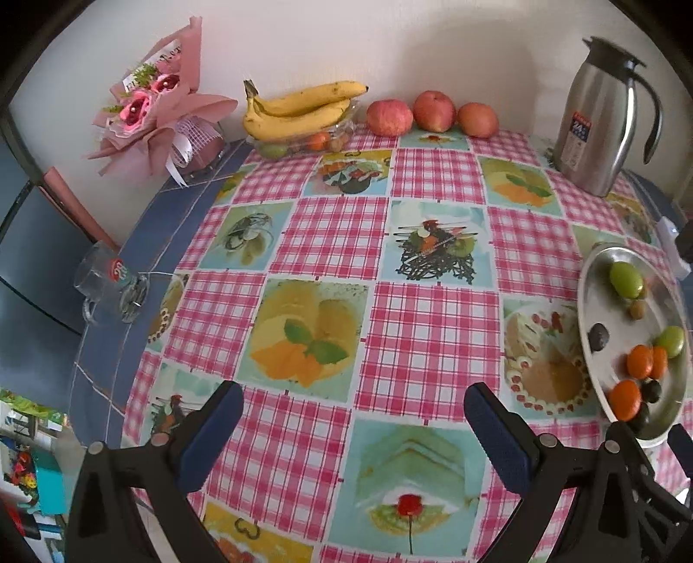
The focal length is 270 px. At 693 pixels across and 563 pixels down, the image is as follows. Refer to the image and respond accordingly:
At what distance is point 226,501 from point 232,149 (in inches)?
24.51

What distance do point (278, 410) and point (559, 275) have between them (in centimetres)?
31.4

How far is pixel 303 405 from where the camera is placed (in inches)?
8.35

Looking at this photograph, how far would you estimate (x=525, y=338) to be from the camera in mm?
204

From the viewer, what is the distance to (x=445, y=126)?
1.150ft

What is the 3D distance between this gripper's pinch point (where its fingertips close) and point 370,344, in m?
0.100

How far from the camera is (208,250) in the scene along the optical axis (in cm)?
32.5

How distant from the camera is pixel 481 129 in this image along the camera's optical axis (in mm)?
326

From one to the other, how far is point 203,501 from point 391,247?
327 millimetres

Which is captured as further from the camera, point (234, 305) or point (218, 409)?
point (234, 305)

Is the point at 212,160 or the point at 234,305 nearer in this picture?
the point at 234,305

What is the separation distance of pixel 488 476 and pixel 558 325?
15.3 cm

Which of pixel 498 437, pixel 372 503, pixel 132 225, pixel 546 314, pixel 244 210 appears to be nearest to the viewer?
pixel 498 437

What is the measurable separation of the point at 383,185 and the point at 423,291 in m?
0.164

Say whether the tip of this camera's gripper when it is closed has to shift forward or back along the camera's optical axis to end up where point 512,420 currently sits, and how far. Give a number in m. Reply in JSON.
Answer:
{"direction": "back", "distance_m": 0.059}

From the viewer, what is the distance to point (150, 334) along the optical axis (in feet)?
0.918

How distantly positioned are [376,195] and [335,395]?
0.238 m

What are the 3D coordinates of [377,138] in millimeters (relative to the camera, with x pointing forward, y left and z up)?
(385, -45, 281)

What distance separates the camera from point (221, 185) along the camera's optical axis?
0.401m

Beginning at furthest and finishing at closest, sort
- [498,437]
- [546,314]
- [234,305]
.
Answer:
[234,305], [546,314], [498,437]

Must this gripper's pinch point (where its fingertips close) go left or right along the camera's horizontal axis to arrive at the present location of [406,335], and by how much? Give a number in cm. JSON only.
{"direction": "right", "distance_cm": 4.8}

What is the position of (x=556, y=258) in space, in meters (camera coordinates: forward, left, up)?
(0.230, -0.230, 0.052)

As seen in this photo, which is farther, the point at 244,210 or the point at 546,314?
the point at 244,210

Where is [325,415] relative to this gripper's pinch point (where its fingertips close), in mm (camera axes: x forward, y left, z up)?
(75, 21, -56)

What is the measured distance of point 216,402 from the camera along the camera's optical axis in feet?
0.269

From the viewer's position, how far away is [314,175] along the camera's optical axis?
0.349 metres

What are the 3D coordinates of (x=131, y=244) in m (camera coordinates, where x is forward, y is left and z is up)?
(0.394, 0.446, 0.122)
